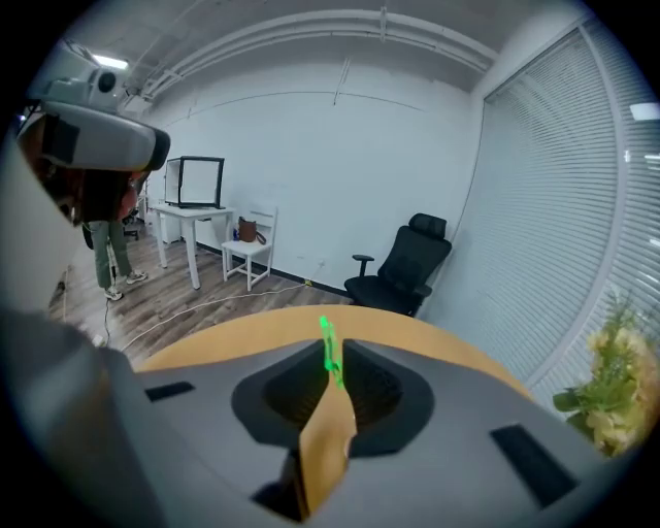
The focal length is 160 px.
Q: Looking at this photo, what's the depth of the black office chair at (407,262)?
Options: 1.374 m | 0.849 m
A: 1.374 m
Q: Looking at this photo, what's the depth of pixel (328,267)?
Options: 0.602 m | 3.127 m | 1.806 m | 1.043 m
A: 1.806 m
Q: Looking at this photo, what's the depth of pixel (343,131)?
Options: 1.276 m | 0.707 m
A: 1.276 m
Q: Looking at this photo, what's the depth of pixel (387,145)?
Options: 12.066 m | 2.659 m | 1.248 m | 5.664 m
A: 1.248 m
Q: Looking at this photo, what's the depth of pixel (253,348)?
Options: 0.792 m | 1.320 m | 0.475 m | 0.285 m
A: 0.285 m
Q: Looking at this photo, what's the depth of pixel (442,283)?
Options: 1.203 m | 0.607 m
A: 1.203 m
